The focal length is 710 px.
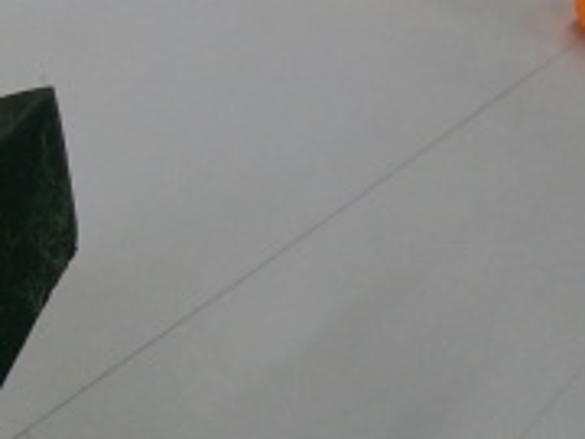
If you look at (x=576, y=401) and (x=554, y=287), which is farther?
(x=554, y=287)

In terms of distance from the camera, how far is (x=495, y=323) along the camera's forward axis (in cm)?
22.0

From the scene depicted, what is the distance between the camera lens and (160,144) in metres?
0.263

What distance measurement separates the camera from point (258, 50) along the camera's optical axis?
0.986ft

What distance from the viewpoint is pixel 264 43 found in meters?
0.304

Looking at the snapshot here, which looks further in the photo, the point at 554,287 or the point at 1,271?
the point at 554,287

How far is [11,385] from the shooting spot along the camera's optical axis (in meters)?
0.202

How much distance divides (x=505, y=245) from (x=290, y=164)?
0.081 metres

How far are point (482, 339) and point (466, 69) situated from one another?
0.431 ft

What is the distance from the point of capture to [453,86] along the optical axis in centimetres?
29.1

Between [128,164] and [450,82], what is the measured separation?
0.136m

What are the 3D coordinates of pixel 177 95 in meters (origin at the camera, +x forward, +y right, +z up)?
(0.281, -0.046, 0.049)

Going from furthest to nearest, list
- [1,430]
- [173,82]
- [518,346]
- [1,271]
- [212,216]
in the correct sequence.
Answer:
[173,82] → [212,216] → [518,346] → [1,430] → [1,271]

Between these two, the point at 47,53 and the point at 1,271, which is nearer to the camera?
the point at 1,271

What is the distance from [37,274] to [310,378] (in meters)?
0.129

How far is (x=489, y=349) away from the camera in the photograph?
0.214m

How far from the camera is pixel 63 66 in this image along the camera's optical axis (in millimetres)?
290

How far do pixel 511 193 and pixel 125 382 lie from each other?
0.147 m

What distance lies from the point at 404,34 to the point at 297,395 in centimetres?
18.0

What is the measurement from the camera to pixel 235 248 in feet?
0.769

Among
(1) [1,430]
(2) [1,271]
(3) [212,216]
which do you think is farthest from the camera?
(3) [212,216]

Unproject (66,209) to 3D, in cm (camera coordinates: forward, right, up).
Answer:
(9.7, -3.0, 0.1)

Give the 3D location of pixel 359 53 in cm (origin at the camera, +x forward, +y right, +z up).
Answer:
(30.2, 2.9, 7.2)
